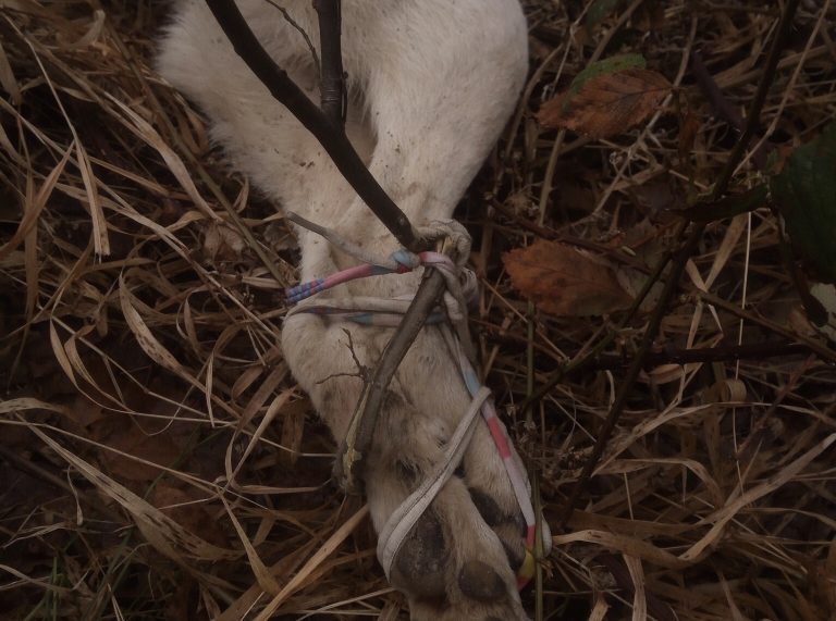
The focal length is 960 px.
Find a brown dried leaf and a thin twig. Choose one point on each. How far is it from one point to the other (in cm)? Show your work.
Brown dried leaf: at (606, 102), depth ≈ 40.1 cm
Thin twig: at (382, 381), depth ≈ 39.0 cm
Offset in the image plane ≈ 14.8 cm
Depth offset = 40.1 - 39.0 = 1.1 cm
Straight-line distance = √(offset in the image plane² + depth offset²) = √(14.8² + 1.1²) = 14.8 cm
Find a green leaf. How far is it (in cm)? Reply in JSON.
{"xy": [604, 69], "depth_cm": 40.2}
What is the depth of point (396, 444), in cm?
41.1
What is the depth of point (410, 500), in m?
0.396
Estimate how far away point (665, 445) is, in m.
0.503
